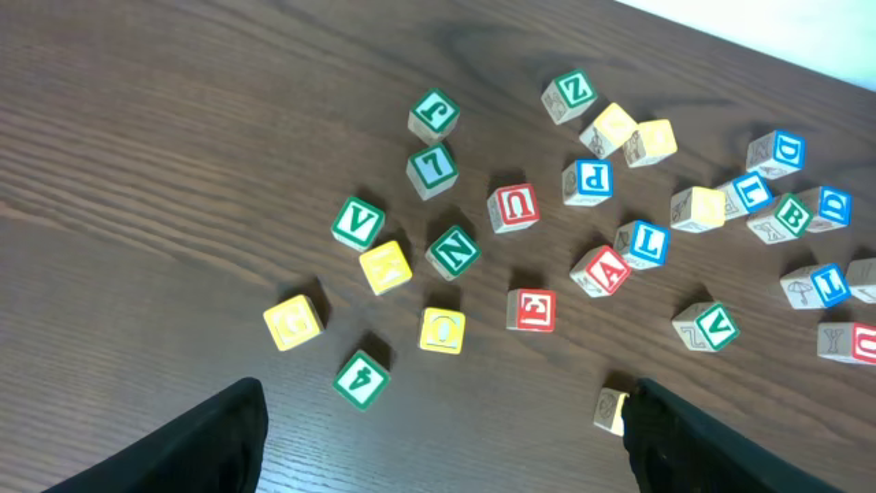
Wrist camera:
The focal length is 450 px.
open gripper how much for the green picture cube at (x=455, y=252), in meters?
0.035 m
